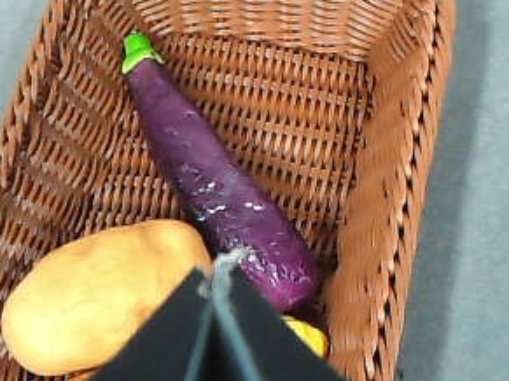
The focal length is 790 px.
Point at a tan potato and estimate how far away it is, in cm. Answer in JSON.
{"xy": [91, 297], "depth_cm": 31.9}
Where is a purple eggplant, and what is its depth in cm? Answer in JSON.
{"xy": [210, 175], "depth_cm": 35.6}
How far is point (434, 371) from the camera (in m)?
0.36
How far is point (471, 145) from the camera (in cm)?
40.1
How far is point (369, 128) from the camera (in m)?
0.40
